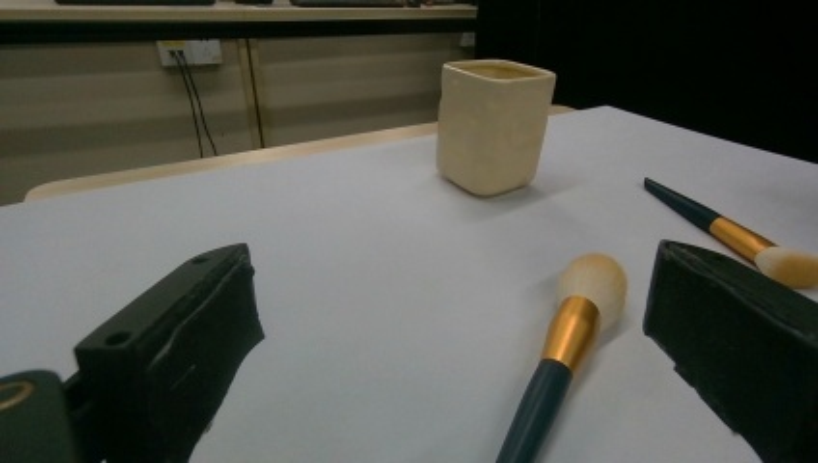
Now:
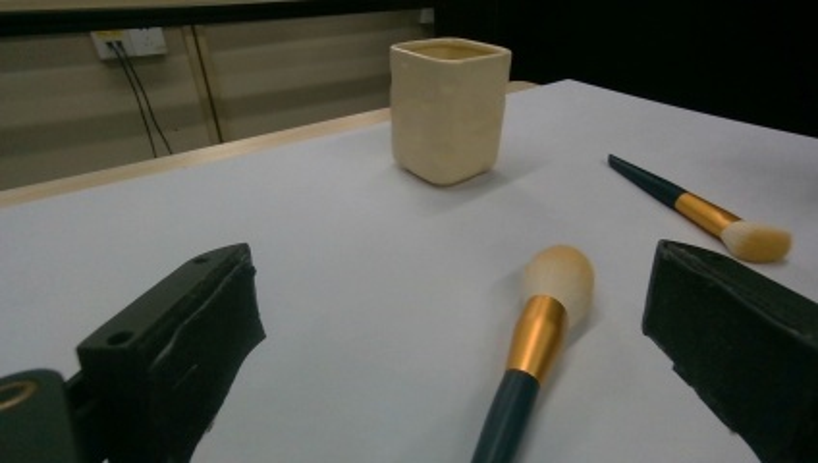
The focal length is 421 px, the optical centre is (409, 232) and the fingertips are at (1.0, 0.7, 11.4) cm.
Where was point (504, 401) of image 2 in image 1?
[536, 391]
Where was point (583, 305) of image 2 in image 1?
[616, 309]
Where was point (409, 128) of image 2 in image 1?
[455, 141]
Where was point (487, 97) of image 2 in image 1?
[531, 116]
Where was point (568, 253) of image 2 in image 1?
[603, 260]
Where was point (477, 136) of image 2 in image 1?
[519, 151]
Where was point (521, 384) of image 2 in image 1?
[554, 375]
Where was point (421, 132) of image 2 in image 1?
[466, 145]
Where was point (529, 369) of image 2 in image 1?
[564, 360]
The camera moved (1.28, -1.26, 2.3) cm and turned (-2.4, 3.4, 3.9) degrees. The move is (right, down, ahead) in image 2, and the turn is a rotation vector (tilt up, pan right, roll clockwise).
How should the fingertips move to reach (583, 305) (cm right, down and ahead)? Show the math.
Same point in image 1: (616, 309)
Lens distortion: small
Without the rotation = (616, 309) rotated by (2.4, -3.4, -3.9) degrees = (589, 276)
Shift in y = 276 - 305 = -29 px
Pixels from centre = 276 - 232 = 44 px
Depth = (focal length * move down - pixels from centre * move ahead) / shift = (421 * (-1.26) - 44 * 2.3) / (-29) = (-530.46 - 101.2) / (-29) = -631.66 / (-29) = 21.8 cm
Right of the camera = (x - centre x) * depth / focal length = (583 - 409) * 21.8 / 421 = 9.0 cm
Down from the camera = (y - centre y) * depth / focal length = (305 - 232) * 21.8 / 421 = 3.8 cm
From the fingertips = (right, down, depth) - fingertips = (9.0, 3.8, 21.8) - (1.0, 0.7, 11.4) = (8.0, 3.1, 10.4) cm
Between the fingers? no
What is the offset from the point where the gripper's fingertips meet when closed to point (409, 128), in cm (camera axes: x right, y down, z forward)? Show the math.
Same point in image 1: (455, 141)
Lens distortion: small
Without the rotation = (455, 141) rotated by (2.4, -3.4, -3.9) degrees = (423, 121)
Shift in x = 423 - 409 = 14 px
Pixels from centre = 423 - 409 = 14 px
Depth = (focal length * move right - pixels from centre * move ahead) / shift = (421 * 1.28 - 14 * 2.3) / 14 = (538.88 - 32.2) / 14 = 506.68 / 14 = 36.2 cm
Right of the camera = (x - centre x) * depth / focal length = (409 - 409) * 36.2 / 421 = 0.0 cm
Down from the camera = (y - centre y) * depth / focal length = (128 - 232) * 36.2 / 421 = -8.9 cm
From the fingertips = (right, down, depth) - fingertips = (0.0, -8.9, 36.2) - (1.0, 0.7, 11.4) = (-1.0, -9.6, 24.8) cm
Between the fingers? no
